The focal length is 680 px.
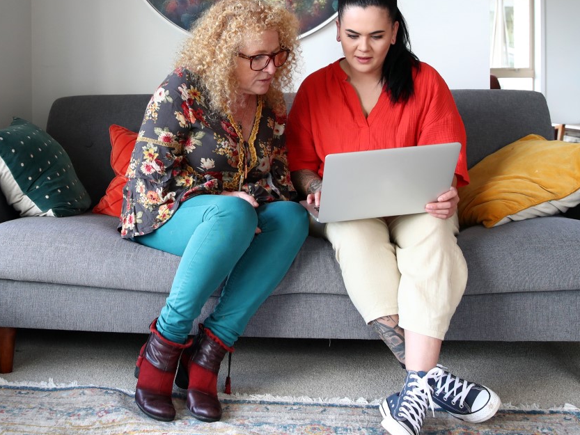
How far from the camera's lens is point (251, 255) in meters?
1.68

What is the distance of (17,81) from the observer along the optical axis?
2.49 m

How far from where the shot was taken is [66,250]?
5.72 feet

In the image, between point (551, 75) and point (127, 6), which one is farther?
point (551, 75)

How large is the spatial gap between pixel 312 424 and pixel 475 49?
1685 mm

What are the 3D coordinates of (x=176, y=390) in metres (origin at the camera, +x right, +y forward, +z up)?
(-0.29, 1.73, -0.44)

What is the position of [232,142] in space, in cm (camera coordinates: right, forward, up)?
(-15, 175, 20)

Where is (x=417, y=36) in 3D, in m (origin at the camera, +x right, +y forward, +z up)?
(0.49, 2.63, 0.70)

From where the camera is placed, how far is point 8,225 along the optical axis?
182cm

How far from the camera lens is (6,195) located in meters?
1.96

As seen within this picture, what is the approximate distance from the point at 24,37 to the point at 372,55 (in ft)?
4.77

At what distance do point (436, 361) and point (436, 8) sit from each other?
1563mm

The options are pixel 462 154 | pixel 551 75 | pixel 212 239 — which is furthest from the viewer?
pixel 551 75

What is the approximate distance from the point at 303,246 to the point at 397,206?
0.96ft

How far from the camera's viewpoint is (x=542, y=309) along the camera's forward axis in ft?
5.81

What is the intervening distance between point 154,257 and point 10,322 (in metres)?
0.45

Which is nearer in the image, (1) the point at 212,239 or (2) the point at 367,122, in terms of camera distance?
(1) the point at 212,239

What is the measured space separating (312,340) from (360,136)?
68cm

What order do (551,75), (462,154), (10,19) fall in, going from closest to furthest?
(462,154) < (10,19) < (551,75)

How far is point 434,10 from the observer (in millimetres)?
2619

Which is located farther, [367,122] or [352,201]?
[367,122]

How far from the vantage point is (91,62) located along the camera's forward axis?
2639 millimetres

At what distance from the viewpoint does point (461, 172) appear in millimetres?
1841
